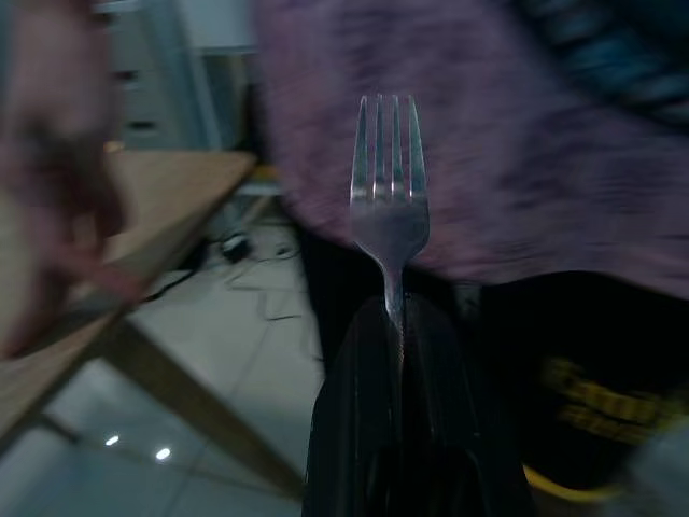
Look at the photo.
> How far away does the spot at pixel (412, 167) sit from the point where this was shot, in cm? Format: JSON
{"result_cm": 13.0}
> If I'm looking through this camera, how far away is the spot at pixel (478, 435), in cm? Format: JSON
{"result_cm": 6.5}
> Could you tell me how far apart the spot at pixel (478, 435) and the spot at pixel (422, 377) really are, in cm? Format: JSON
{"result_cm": 1.3}
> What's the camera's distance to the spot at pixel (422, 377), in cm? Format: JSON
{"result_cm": 7.4}
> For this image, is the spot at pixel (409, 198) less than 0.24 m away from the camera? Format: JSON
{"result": true}
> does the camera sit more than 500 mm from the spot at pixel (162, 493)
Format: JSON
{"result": true}
